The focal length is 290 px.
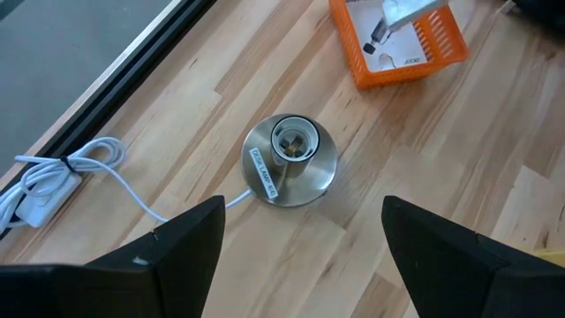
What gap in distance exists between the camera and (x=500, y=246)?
0.067m

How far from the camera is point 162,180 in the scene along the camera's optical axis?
0.970 feet

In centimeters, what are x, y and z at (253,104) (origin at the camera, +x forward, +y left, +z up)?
(32.2, 3.4, 6.4)

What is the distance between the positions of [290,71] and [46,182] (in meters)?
0.268

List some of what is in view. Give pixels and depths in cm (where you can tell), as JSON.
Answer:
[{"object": "white cord", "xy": [79, 168]}, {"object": "white printed label card", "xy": [388, 40], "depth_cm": 33.1}]

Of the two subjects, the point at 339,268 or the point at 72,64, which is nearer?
the point at 339,268

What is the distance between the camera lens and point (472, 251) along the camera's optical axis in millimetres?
64

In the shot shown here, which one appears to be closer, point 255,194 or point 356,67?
point 255,194

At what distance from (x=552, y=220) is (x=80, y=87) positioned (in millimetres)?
1498

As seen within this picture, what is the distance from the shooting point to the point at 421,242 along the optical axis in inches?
3.20

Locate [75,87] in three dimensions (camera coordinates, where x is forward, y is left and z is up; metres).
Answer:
(1.190, 0.879, 0.310)

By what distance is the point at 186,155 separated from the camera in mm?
303

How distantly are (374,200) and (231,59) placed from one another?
227 mm

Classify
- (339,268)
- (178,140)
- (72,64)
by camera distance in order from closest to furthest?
(339,268) < (178,140) < (72,64)

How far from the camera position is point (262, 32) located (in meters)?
0.346

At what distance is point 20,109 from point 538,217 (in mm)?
1611

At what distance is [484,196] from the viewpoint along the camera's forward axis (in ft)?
1.020

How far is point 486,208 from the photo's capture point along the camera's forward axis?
1.010 feet
